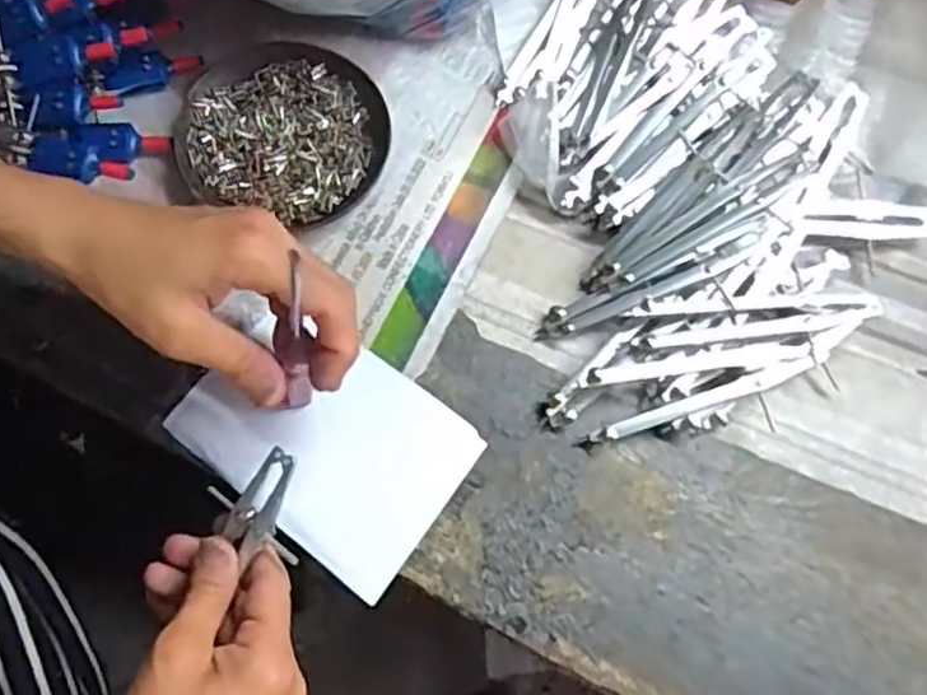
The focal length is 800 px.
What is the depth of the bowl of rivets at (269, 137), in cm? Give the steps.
Edge pixels: (172, 137), (391, 137)
Physical span ~ 12.5 cm
Span in the image = 391 - 172 = 219 px
Distance from the camera = focal length * physical span / span in the image = 800 * 12.5 / 219 = 45.7 cm
